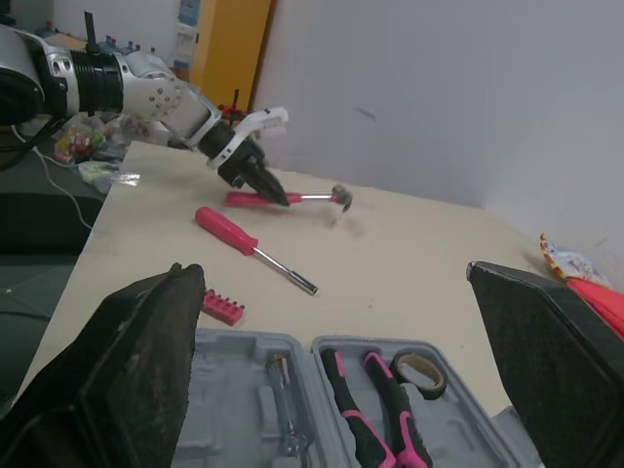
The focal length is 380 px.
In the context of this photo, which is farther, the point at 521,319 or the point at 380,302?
the point at 380,302

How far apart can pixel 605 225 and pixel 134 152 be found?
32.22 inches

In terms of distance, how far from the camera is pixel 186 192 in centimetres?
49.5

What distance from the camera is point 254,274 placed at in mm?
379

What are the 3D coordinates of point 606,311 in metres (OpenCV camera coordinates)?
(0.404, 0.101, 0.520)

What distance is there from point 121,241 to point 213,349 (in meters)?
0.167

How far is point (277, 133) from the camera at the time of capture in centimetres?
48.8

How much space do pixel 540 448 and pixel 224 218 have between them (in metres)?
0.387

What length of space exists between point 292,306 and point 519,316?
0.280m

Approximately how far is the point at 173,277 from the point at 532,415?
7.8cm

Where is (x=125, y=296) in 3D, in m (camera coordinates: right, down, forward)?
(-0.035, 0.011, 0.071)

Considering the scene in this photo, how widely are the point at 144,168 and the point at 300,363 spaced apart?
1.290 ft

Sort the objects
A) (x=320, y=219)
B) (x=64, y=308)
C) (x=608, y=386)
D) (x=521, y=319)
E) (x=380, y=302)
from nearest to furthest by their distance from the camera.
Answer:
1. (x=608, y=386)
2. (x=521, y=319)
3. (x=64, y=308)
4. (x=380, y=302)
5. (x=320, y=219)

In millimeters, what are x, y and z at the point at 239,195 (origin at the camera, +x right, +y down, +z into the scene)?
(-96, -54, 495)

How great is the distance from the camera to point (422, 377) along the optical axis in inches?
11.77

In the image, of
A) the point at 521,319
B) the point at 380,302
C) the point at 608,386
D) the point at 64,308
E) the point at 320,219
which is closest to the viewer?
the point at 608,386

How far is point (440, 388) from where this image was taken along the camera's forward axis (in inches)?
11.28

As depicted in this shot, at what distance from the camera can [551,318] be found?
6.7cm

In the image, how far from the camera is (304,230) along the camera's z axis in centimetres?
50.0

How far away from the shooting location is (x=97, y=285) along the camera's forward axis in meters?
0.297

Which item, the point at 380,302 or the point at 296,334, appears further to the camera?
the point at 380,302

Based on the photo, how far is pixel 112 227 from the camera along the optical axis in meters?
0.375

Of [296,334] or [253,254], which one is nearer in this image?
[296,334]
